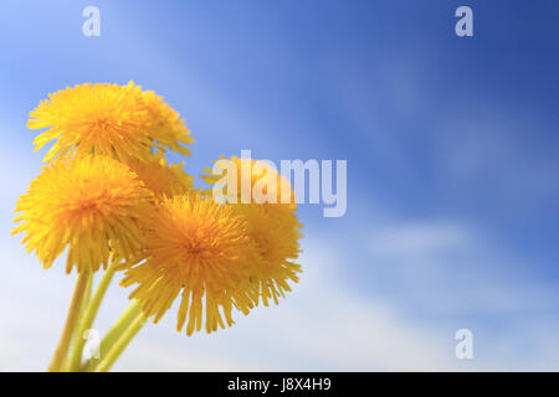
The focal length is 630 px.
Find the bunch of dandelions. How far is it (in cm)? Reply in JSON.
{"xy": [144, 221], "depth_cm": 17.5}
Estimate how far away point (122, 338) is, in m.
0.194
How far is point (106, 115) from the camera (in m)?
0.198
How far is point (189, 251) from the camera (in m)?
0.175
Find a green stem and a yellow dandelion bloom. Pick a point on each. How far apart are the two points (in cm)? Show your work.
Green stem: pixel (90, 318), depth ≈ 19.3 cm
Yellow dandelion bloom: pixel (107, 123), depth ≈ 19.7 cm
Difference in the image plane ≈ 6.1 cm
Depth difference = 19.7 - 19.3 = 0.4 cm
Total distance = sqrt(difference in the image plane^2 + depth difference^2) = sqrt(6.1^2 + 0.4^2) = 6.1 cm
